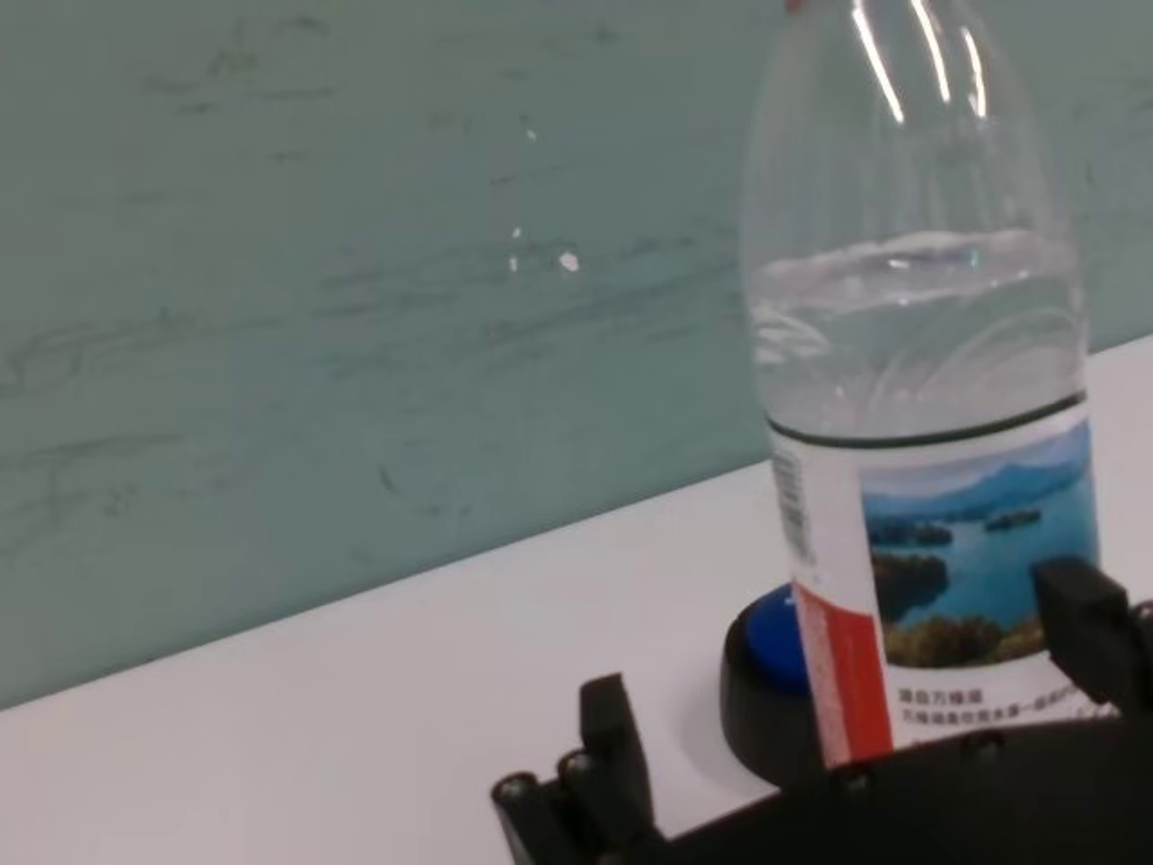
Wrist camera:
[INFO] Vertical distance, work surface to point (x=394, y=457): 57 mm
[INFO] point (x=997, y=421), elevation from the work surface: 131 mm
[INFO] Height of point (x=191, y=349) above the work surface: 125 mm
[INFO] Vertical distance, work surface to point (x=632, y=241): 125 mm
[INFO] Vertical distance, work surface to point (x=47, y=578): 48 mm
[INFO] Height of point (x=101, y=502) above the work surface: 73 mm
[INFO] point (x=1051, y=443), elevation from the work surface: 124 mm
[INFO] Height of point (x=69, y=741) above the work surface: 0 mm
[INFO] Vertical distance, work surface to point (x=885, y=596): 98 mm
